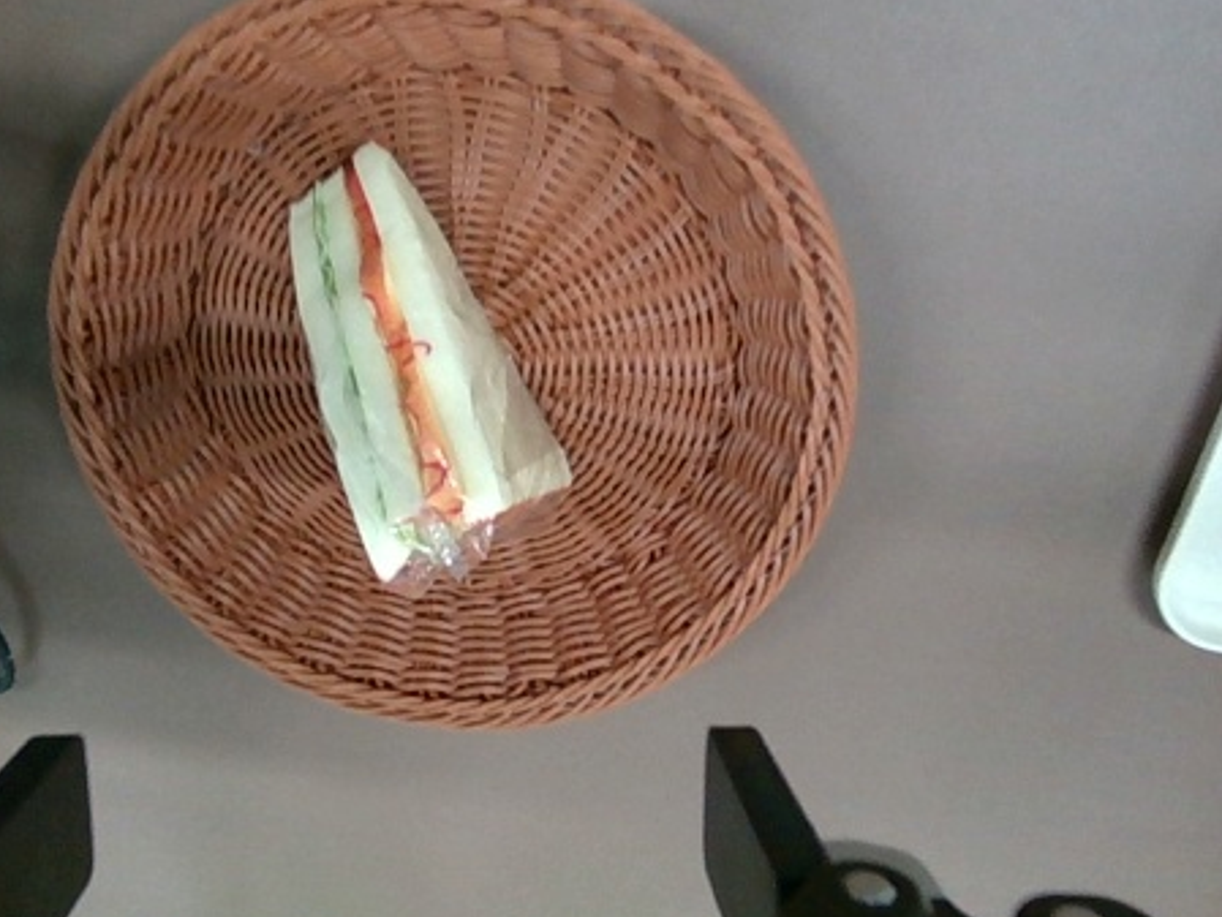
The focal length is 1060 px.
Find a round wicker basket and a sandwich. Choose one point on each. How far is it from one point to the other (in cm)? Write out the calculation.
Round wicker basket: at (722, 194), depth ~ 36.8 cm
Sandwich: at (417, 371), depth ~ 33.3 cm
Gap in the image plane ~ 12.0 cm
Depth gap = 36.8 - 33.3 = 3.5 cm
Distance = sqrt(gap in the image plane**2 + depth gap**2) = sqrt(12.0**2 + 3.5**2) = 12.5 cm
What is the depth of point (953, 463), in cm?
43.2
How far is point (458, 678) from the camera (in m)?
0.44
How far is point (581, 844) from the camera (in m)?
0.52
